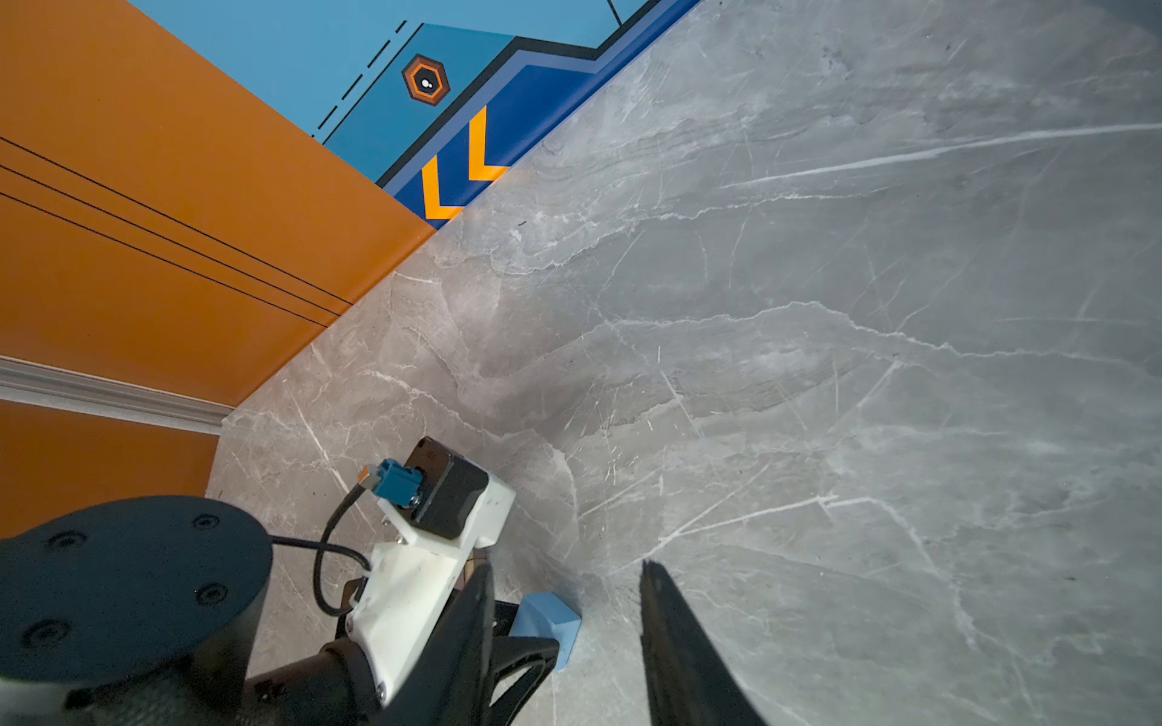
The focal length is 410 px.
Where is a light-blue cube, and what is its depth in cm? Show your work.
Position in the image: (546, 618)
Endpoints: (519, 604), (572, 646)
Span in pixels = √((572 − 519)² + (646 − 604)²) = 68 px
Real span ≈ 4.0 cm
Depth = focal length × real span ÷ span in pixels = 410 × 4.0 ÷ 68 = 24.1 cm
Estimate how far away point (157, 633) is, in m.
0.097
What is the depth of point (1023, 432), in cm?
17.8
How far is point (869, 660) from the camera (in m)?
0.182
